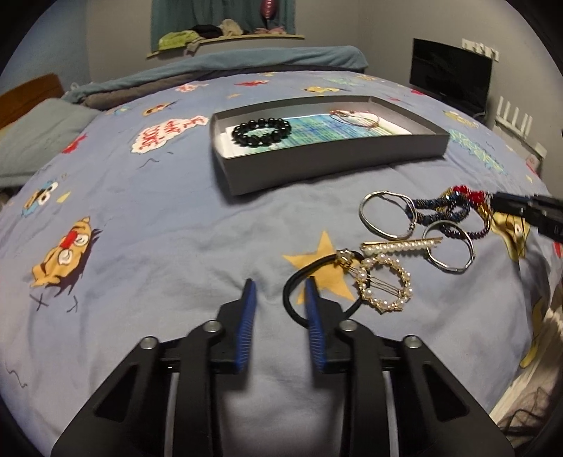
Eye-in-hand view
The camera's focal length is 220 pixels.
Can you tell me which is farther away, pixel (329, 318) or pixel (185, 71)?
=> Pixel (185, 71)
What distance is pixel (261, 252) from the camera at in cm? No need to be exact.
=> 14 cm
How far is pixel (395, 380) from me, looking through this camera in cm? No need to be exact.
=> 6 cm
